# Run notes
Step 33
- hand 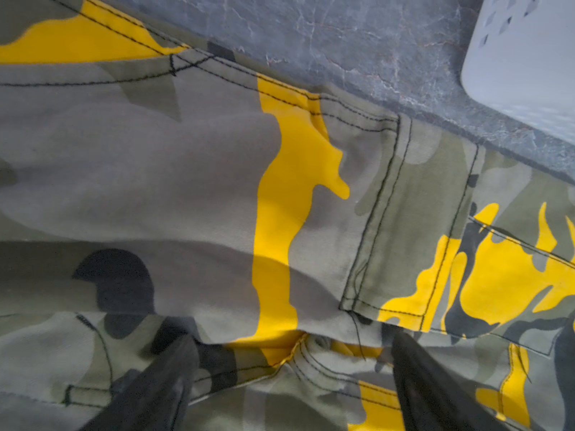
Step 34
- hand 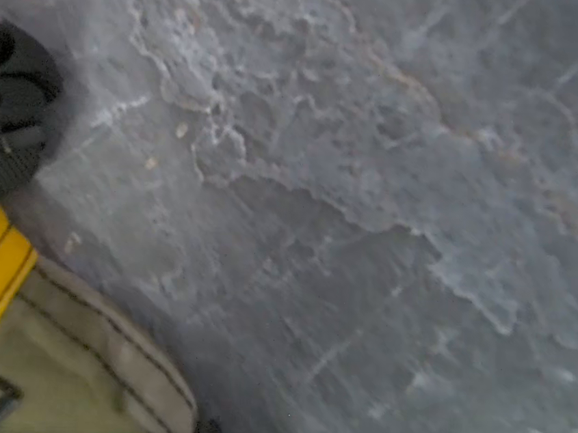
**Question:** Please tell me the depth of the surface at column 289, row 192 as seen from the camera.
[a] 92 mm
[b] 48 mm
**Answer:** a

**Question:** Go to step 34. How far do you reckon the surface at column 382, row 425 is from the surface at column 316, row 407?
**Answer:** 14 mm

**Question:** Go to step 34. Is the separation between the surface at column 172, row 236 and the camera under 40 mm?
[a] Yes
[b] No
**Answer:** b

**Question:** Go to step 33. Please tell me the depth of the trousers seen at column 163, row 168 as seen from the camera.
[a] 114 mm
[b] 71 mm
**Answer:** a

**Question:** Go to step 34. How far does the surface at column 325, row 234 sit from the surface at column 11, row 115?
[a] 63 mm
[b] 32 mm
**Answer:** a

